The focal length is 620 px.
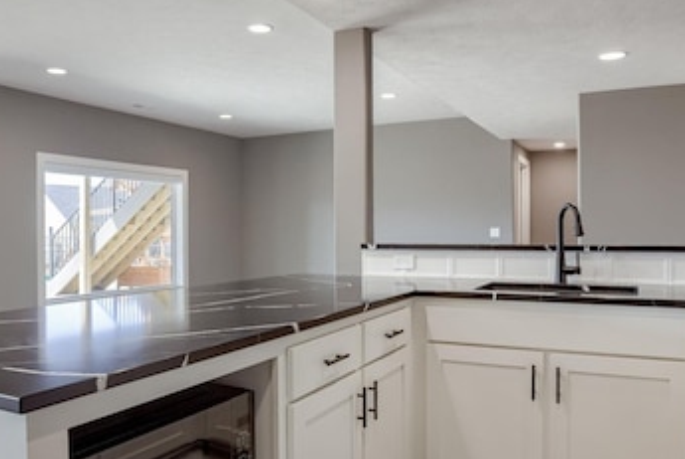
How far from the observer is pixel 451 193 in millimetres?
7172

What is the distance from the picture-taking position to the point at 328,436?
1794 mm

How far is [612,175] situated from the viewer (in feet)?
16.6

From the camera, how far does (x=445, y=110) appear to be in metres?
6.58

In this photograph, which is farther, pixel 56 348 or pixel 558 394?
pixel 558 394

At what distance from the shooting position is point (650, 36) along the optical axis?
356cm

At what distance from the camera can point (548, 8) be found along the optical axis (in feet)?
10.1

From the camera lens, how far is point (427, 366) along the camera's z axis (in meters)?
2.46

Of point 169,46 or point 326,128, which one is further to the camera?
point 326,128

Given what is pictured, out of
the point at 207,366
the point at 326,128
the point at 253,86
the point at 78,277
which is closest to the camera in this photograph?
the point at 207,366

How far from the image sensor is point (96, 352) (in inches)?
47.0

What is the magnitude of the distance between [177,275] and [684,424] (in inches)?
238

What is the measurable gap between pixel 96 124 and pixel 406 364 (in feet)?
16.1

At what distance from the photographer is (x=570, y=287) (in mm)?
2744

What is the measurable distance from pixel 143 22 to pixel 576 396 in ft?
10.0

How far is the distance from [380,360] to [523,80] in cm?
310

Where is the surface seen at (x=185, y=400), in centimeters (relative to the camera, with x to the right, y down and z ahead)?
(-37, 40, 143)

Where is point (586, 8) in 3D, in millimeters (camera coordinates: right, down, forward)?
(1187, -1070, 3092)

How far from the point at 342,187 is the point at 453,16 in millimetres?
1033

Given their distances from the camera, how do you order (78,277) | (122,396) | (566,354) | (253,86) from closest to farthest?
(122,396)
(566,354)
(253,86)
(78,277)

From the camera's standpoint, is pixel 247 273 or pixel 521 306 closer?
pixel 521 306

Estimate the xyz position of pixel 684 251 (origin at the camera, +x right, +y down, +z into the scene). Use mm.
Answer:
(1488, 100, 2738)

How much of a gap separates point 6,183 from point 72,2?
8.51ft
